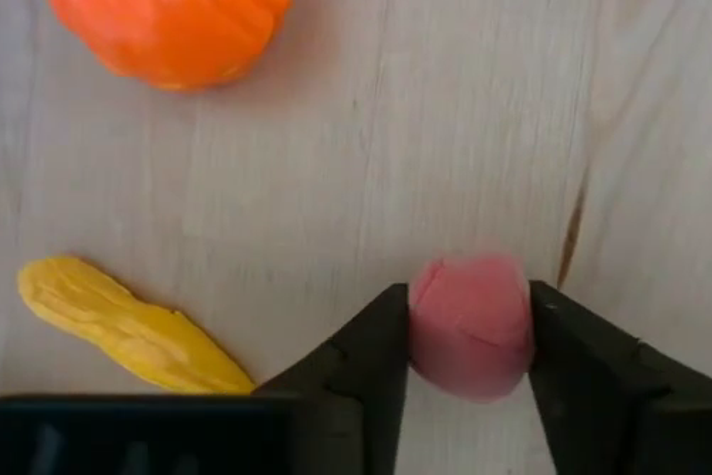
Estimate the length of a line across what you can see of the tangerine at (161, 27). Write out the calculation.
True span: about 4.3 cm
Endpoints: (66, 27), (277, 27)
Span in pixels = 277 - 66 = 211 px
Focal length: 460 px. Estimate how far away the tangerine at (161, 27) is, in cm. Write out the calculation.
Distance = focal length * true span / span in pixels = 460 * 4.3 / 211 = 9.4 cm
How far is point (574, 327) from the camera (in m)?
0.08
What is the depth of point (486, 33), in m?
0.11
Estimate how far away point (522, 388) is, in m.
0.11
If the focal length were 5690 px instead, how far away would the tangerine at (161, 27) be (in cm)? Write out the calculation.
Distance = focal length * true span / span in pixels = 5690 * 4.3 / 211 = 116.0 cm
